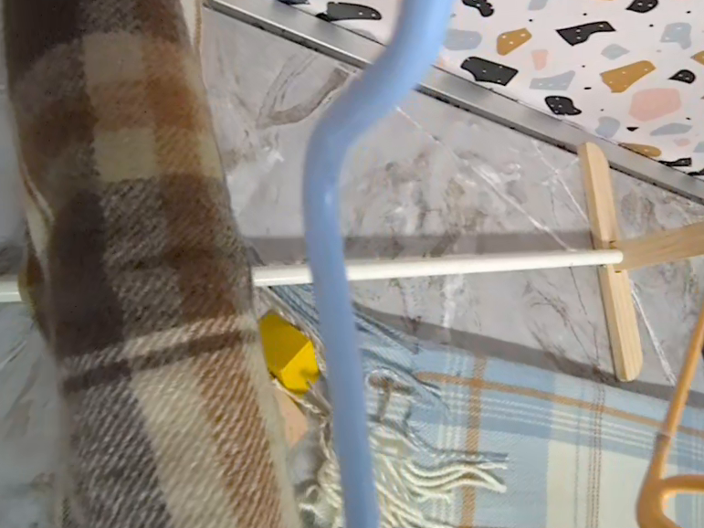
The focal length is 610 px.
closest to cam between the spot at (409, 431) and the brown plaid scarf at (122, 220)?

the brown plaid scarf at (122, 220)

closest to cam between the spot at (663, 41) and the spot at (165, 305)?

the spot at (165, 305)

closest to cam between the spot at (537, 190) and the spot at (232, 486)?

the spot at (232, 486)

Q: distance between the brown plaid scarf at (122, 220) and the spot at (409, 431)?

34.1 cm

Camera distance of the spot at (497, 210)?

55.2 cm

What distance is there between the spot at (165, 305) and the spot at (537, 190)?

48.1 cm

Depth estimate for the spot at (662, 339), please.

62.6 cm

